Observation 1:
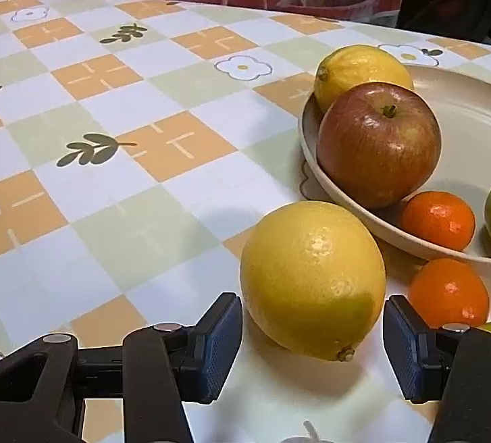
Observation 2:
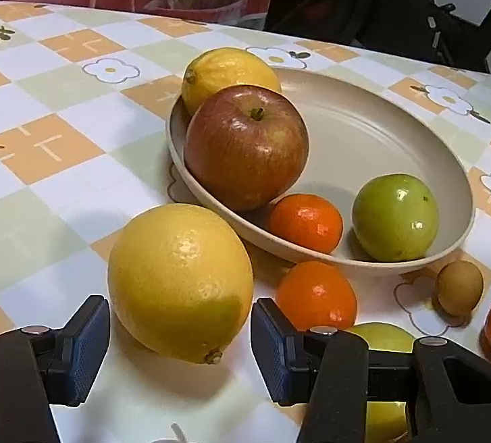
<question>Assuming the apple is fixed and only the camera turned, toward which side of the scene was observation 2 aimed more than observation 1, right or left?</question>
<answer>Right</answer>
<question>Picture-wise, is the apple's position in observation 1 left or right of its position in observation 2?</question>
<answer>Right</answer>
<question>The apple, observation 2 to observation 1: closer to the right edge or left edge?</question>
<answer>Right edge</answer>
